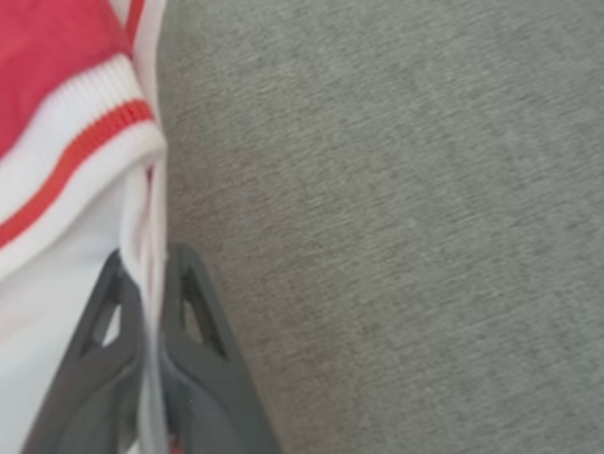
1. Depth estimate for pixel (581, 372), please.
5.8 in
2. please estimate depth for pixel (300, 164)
6.1 in
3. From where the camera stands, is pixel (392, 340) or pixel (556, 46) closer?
pixel (392, 340)
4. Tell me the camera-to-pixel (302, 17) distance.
6.7 in
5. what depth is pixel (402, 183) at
6.2 in
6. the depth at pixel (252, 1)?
6.7 in
